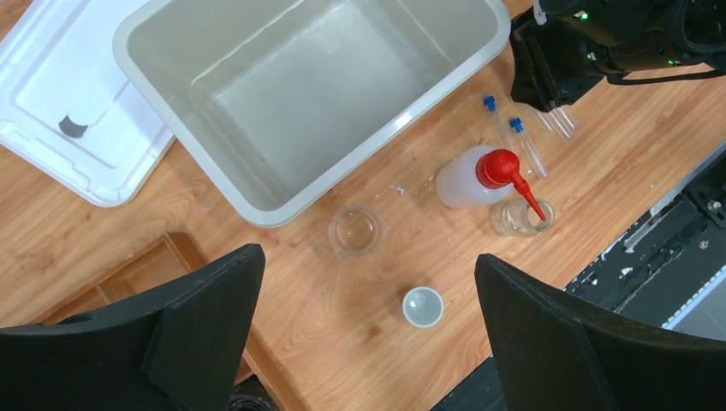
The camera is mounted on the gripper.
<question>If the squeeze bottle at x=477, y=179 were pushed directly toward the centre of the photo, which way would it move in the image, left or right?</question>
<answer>left</answer>
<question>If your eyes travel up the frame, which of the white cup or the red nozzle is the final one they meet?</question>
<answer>the red nozzle</answer>
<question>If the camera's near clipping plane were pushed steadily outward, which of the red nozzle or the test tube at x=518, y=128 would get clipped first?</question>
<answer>the red nozzle</answer>
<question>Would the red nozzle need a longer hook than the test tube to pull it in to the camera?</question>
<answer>no</answer>
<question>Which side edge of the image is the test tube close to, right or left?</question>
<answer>right</answer>
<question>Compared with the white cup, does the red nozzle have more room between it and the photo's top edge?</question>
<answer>no</answer>
